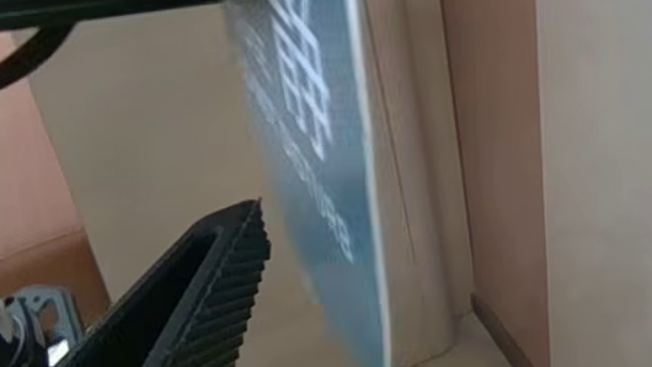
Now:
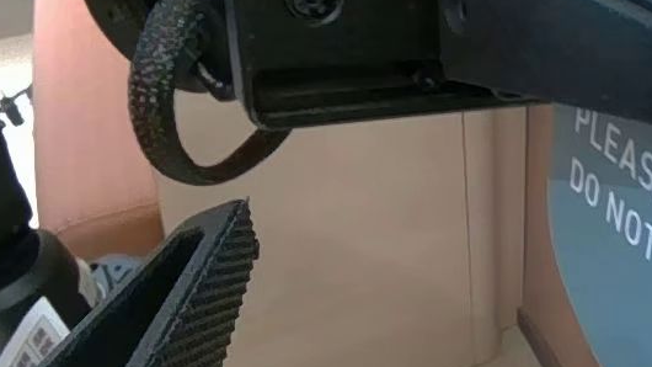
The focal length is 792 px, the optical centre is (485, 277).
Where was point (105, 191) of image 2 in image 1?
[28, 223]
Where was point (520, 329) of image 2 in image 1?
[476, 314]
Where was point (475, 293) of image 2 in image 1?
[423, 284]
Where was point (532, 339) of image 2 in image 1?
[487, 324]
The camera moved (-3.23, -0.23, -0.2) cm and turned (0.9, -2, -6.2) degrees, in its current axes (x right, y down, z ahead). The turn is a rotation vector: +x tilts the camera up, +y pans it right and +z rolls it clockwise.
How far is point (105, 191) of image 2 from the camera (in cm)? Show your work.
In image 1: (28, 223)
Lens distortion: small
Without the rotation = (28, 223) rotated by (-0.9, 2, 6.2) degrees = (72, 190)
Parallax in x = 72 - 105 = -33 px
Pixels from centre = 72 - 485 = -413 px
Depth = (focal length * move right - pixels from centre * move ahead) / parallax = (792 * (-3.23) - (-413) * (-0.2)) / (-33) = (-2558.16 - 82.6) / (-33) = -2640.76 / (-33) = 80.0 cm
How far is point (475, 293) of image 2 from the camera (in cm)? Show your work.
In image 1: (423, 284)
Lens distortion: small
Without the rotation = (423, 284) rotated by (-0.9, 2, 6.2) degrees = (450, 291)
Parallax in x = 450 - 475 = -25 px
Pixels from centre = 450 - 485 = -35 px
Depth = (focal length * move right - pixels from centre * move ahead) / parallax = (792 * (-3.23) - (-35) * (-0.2)) / (-25) = (-2558.16 - 7) / (-25) = -2565.16 / (-25) = 102.6 cm
